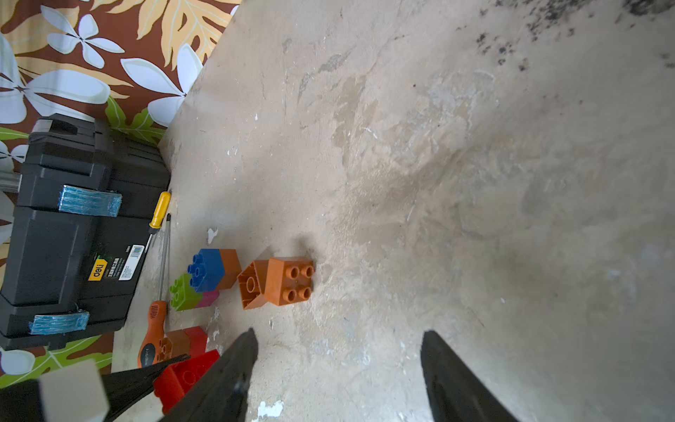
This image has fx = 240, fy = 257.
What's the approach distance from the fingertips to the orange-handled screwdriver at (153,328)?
19.3 centimeters more.
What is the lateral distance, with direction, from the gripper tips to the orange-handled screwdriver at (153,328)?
29.4 centimeters to the left to line up with the orange-handled screwdriver at (153,328).
